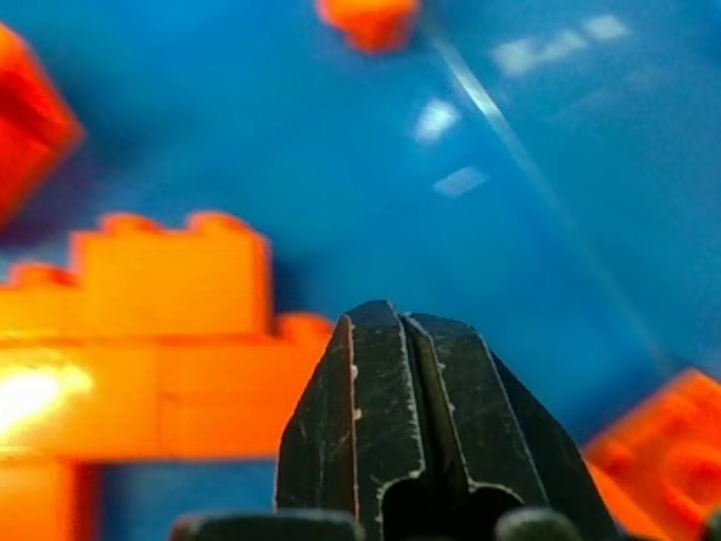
Question: Tell me: the surface at x=32, y=0 or the surface at x=135, y=485, which is nearer the camera?
Answer: the surface at x=135, y=485

Question: What's the 3D distance the surface at x=9, y=214 to the surface at x=284, y=251, in m?
Answer: about 0.050 m

Question: quick q: the surface at x=417, y=205 under 0.29 m from the cam?
Answer: yep

Question: Tell me the distance between the camera and the surface at x=284, y=251. Use m.
Answer: about 0.128 m

Question: What's the distance from my viewpoint to the surface at x=503, y=263, in m?
Answer: about 0.133 m

Question: Checking: how far is the surface at x=135, y=485 from the surface at x=177, y=86, in m?
Answer: about 0.076 m

Question: is the surface at x=177, y=86 further away than 0.08 m from cam
Answer: yep

